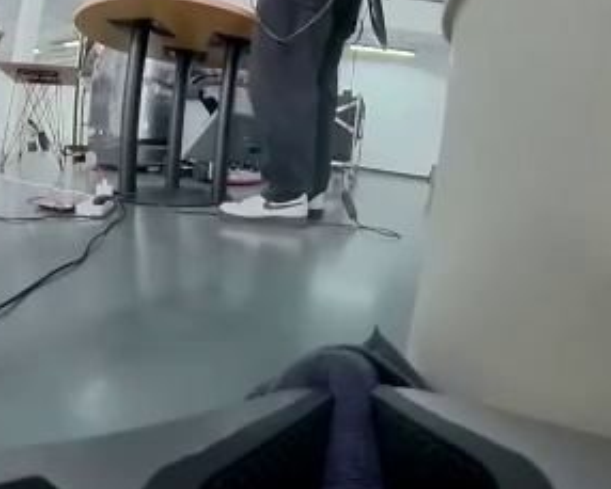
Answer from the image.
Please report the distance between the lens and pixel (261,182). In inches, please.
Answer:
91.4 in.
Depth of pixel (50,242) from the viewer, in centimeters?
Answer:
Estimated at 70.6 cm.
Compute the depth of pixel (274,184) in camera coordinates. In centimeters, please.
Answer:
It's 110.1 cm away.
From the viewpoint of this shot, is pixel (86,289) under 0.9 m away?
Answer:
yep
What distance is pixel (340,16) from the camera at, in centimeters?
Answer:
Somewhere near 97.7 cm.
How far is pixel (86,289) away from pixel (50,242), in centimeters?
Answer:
Best guess: 32.4 cm.
